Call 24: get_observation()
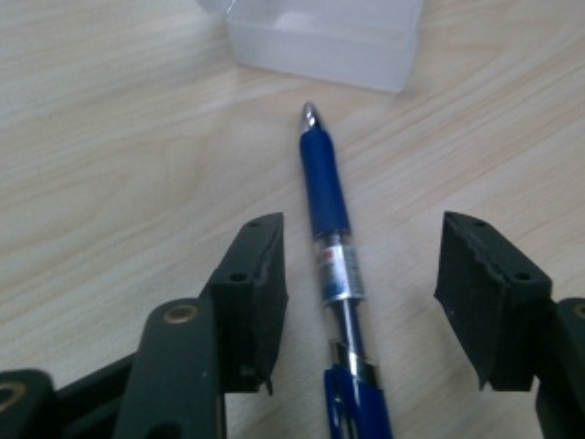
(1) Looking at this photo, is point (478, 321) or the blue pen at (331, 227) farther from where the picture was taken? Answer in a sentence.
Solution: In terms of distance to the camera, between point (478, 321) and the blue pen at (331, 227) the larger belongs to the blue pen at (331, 227).
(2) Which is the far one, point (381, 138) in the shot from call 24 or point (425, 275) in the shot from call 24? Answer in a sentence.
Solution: In terms of distance to the camera, between point (381, 138) in the shot from call 24 and point (425, 275) in the shot from call 24 the larger belongs to point (381, 138) in the shot from call 24.
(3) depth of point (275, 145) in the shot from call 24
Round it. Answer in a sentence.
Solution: The estimated depth of point (275, 145) in the shot from call 24 from the camera is 14 cm.
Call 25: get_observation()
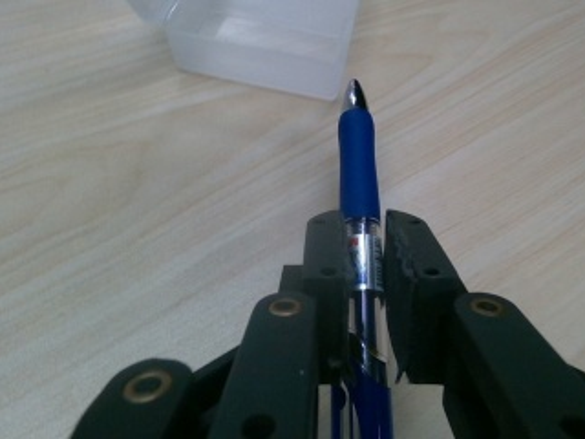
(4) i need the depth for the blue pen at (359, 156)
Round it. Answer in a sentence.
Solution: In this image, the depth of the blue pen at (359, 156) is roughly 12 cm.
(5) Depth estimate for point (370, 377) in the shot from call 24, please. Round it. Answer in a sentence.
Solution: The distance from the camera to point (370, 377) in the shot from call 24 comes out to 10 cm.
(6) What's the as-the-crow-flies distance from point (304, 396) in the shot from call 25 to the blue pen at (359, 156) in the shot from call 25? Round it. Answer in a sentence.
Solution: A string stretched from point (304, 396) in the shot from call 25 to the blue pen at (359, 156) in the shot from call 25 would measure 8 cm.
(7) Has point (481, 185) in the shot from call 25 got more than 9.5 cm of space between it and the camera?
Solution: yes
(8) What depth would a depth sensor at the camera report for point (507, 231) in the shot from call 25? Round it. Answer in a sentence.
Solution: The depth of point (507, 231) in the shot from call 25 is 14 cm.
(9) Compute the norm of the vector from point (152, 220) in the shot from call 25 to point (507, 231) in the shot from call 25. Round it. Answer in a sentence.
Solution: The straight-line distance between point (152, 220) in the shot from call 25 and point (507, 231) in the shot from call 25 is 13 cm.
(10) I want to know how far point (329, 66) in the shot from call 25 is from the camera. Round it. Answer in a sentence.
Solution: The range from the camera to point (329, 66) in the shot from call 25 is 15 cm.
